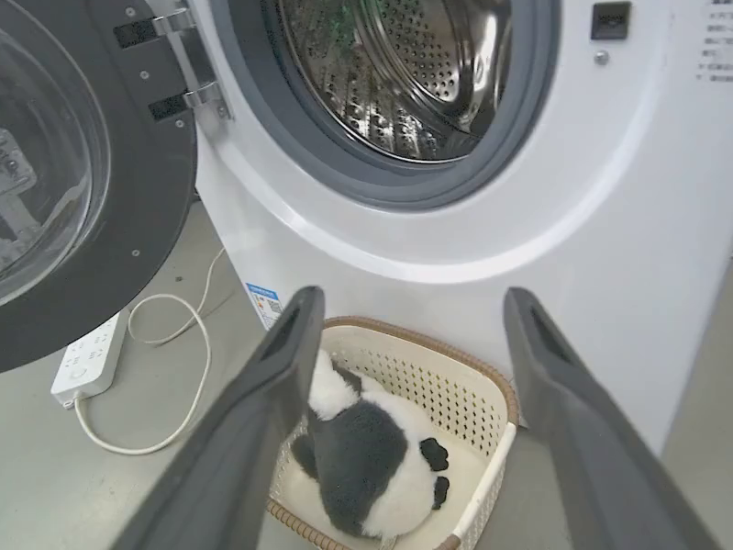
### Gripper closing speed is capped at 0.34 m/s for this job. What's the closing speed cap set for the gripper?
0.34 m/s

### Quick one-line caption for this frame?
A gripper's view of an open front-loading washer with a basket holding a fluffy black and white item below it.

### Depth to the surface at column 338, row 461, please. A rough figure will do.
It's 0.49 metres away.

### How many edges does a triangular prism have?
Nine

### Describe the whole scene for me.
A white front-loading washing machine stands with its round door swung open to the left, showing a metal drum. In front of it is a cream basket holding a black and white plush item, between two dark gripper fingers. A white power strip with a cord lies on the grey floor at the left.

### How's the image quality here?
Evenly lit, a bit soft

### I need to know which is nearer the camera, the surface at column 652, row 334 or the washing machine door located at column 137, row 251.
Should be the surface at column 652, row 334.

